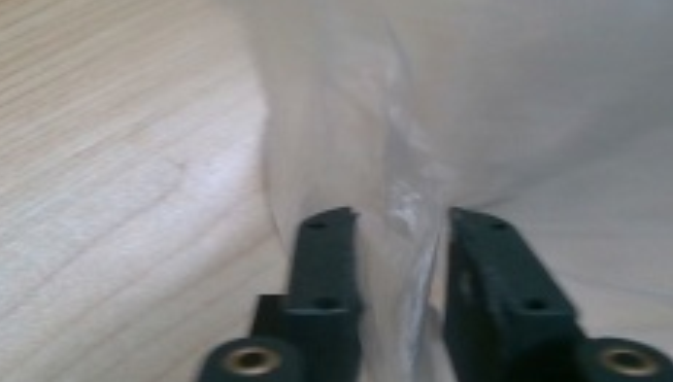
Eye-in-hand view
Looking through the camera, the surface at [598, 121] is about 22 centimetres away.
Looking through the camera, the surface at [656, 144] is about 22 centimetres away.
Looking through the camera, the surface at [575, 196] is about 21 centimetres away.
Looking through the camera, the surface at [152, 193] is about 18 centimetres away.
